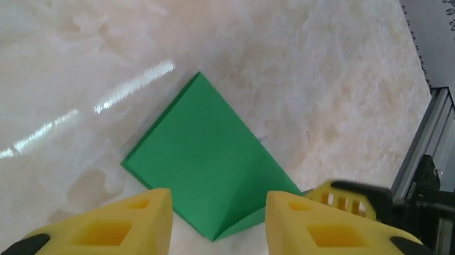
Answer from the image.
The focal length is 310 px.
end effector tip to the green sheet at (x=199, y=152) distance = 15 centimetres
